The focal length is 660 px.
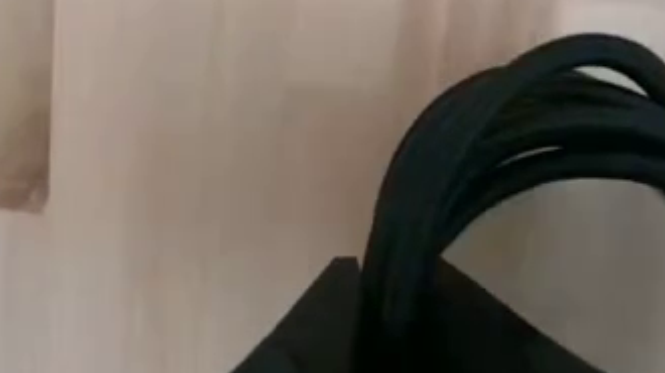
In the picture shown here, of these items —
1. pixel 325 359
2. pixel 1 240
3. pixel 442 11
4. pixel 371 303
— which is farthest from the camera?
pixel 1 240

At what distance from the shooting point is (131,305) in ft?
0.46

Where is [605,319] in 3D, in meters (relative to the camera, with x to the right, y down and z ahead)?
(0.051, 0.025, 0.124)

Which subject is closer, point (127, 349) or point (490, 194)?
point (490, 194)

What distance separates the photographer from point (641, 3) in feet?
0.38

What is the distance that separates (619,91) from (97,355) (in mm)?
115

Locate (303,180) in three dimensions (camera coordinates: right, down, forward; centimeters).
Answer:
(-0.6, -0.1, 12.9)

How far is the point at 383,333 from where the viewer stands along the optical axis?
0.09m

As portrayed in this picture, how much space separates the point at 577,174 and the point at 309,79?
54 millimetres

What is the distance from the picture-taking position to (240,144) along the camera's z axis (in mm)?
130

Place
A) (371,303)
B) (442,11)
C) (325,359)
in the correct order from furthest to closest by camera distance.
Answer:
(442,11) → (371,303) → (325,359)

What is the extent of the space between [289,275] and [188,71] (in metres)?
0.05

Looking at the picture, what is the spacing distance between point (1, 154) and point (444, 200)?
9.9cm

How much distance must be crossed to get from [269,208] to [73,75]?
4.9 cm

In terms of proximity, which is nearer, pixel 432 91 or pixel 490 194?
pixel 490 194

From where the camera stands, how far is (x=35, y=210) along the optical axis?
5.46 inches

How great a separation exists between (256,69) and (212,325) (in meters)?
0.05

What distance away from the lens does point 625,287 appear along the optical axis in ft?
0.40

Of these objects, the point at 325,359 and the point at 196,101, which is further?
the point at 196,101

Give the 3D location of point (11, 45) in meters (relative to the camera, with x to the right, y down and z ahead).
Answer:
(-0.068, -0.030, 0.134)

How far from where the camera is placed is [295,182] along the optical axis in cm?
12.9

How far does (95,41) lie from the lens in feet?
0.43

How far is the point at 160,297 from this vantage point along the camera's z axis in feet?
0.45
